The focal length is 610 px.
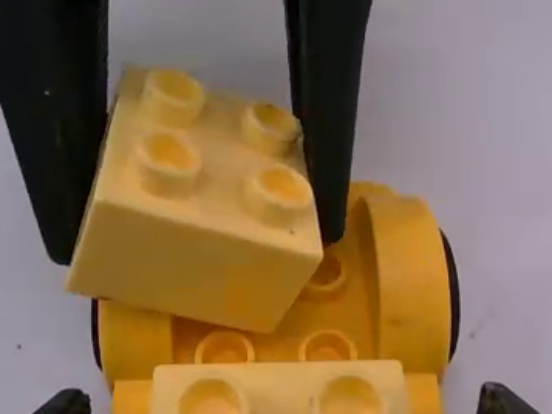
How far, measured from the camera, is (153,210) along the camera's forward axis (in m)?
0.078

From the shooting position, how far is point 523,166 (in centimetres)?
15.2

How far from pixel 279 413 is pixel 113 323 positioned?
0.033m

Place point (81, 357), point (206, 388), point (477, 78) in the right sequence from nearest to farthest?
point (206, 388) → point (81, 357) → point (477, 78)

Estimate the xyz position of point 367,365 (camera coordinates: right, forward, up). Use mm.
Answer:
(11, 76, -20)

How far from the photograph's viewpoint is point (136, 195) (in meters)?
0.079

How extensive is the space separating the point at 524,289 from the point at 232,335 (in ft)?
0.227

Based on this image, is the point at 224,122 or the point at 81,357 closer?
the point at 224,122

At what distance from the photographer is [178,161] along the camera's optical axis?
8.4cm

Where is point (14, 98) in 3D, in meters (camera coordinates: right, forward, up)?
(-0.037, 0.085, 0.015)

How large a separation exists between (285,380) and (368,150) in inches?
3.56

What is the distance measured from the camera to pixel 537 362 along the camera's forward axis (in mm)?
118

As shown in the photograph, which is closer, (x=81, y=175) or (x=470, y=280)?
(x=81, y=175)

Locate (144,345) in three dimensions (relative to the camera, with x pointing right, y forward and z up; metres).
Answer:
(-0.020, 0.092, -0.021)

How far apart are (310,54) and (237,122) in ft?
0.054

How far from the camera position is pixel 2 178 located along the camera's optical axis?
150mm

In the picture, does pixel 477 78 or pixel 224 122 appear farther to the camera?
pixel 477 78

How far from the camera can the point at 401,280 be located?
0.093 metres

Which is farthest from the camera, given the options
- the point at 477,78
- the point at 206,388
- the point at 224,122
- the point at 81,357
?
the point at 477,78

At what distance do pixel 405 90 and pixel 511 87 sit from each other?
0.030m

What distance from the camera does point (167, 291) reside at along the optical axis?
0.087m

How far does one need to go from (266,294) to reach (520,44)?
0.454 feet

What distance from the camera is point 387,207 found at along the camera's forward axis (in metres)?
0.101
